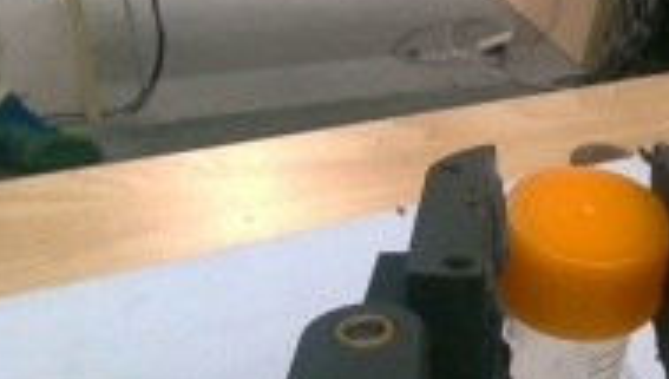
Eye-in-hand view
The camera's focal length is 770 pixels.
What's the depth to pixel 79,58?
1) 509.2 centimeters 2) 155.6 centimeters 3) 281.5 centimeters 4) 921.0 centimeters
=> 2
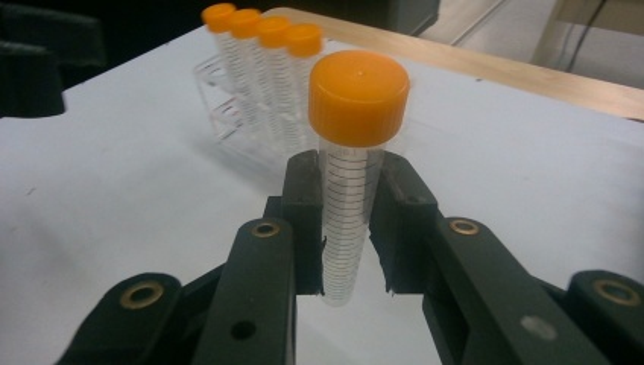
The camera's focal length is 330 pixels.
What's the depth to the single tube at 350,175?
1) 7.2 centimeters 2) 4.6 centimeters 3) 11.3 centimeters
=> 1
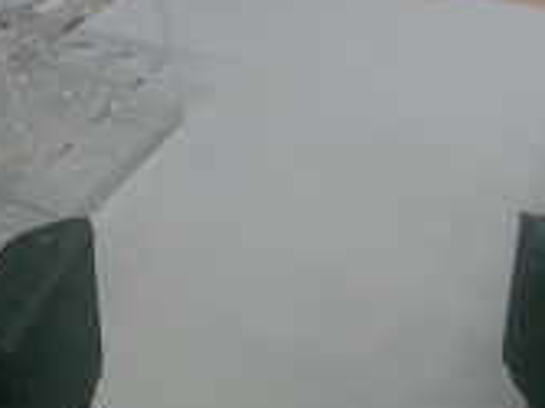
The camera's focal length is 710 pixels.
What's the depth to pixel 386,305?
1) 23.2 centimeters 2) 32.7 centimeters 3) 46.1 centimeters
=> 1
